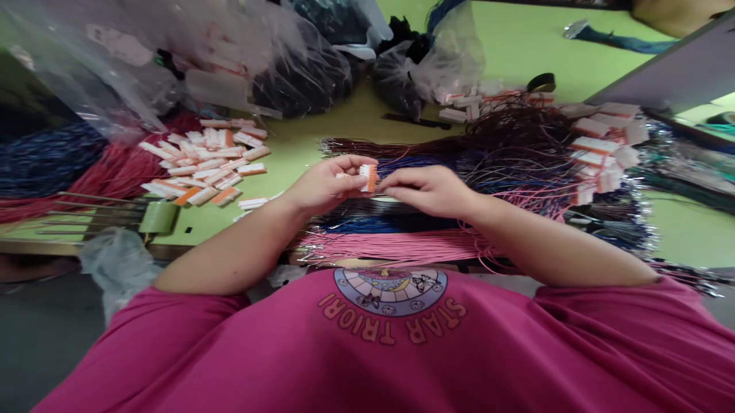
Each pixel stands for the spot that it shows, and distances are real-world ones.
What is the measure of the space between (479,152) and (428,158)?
0.274ft

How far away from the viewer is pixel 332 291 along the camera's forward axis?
193 millimetres

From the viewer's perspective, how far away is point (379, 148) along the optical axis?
342 millimetres

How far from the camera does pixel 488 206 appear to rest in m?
0.193

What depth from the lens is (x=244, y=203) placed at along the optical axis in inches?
11.91

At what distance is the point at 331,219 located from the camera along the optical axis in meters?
0.304

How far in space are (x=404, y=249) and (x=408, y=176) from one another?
0.171m

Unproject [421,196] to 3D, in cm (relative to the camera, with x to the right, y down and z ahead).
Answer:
(5.6, -1.7, 19.7)

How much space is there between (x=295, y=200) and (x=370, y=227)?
5.53 inches

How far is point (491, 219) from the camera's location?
196 millimetres

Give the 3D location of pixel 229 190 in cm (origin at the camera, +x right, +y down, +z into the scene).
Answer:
(-24.1, -3.8, 30.6)

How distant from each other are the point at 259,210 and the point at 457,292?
0.254m

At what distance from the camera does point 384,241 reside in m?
0.295

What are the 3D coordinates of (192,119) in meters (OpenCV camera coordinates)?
(-0.335, -0.220, 0.338)

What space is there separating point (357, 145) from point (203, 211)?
1.034 feet

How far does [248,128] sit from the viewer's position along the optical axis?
0.342 m

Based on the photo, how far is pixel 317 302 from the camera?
182 mm
